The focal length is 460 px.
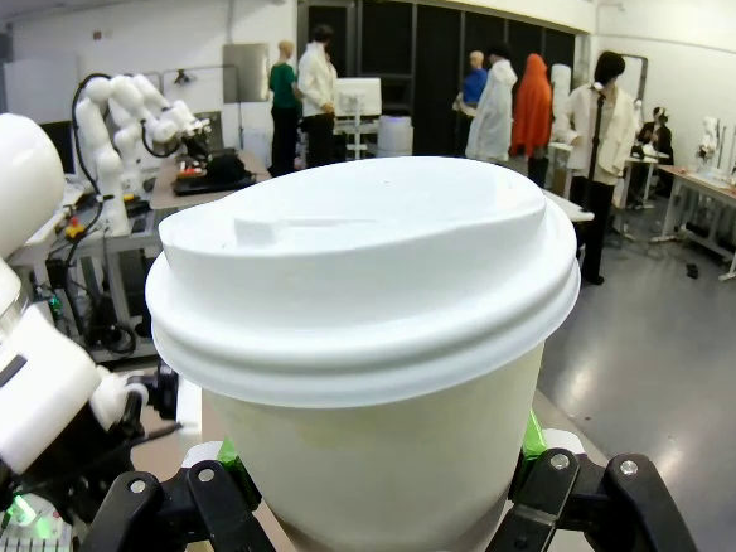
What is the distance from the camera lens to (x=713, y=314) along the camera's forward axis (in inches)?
112.89

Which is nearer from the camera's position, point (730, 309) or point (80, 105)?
point (80, 105)

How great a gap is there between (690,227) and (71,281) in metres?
5.582

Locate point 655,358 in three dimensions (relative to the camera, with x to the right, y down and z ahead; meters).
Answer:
(1.775, 0.502, 2.411)

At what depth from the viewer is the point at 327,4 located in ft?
18.360

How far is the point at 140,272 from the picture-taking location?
2.174m

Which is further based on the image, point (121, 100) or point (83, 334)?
point (83, 334)

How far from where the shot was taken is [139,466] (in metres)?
0.627

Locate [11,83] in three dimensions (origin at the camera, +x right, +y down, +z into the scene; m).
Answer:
(-4.506, -2.471, 4.194)

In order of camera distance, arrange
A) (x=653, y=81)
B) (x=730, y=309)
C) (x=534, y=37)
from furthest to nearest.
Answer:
(x=534, y=37) → (x=653, y=81) → (x=730, y=309)

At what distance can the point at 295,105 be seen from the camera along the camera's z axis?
4.405m

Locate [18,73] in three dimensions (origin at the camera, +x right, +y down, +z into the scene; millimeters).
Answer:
(-4420, -2596, 4194)

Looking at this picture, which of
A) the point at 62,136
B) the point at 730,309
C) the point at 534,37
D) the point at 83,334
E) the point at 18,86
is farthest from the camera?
the point at 534,37

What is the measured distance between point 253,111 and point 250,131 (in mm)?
285

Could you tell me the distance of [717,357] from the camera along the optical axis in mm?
2375

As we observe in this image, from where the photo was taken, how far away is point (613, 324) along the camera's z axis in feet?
9.078

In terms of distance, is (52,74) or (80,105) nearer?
(80,105)

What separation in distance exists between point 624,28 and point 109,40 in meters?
7.837

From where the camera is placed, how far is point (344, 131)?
5.056m

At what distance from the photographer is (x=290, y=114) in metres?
4.446

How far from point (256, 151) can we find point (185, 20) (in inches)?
82.90

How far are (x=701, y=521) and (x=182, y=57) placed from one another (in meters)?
6.731

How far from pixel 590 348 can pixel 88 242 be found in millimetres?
2762
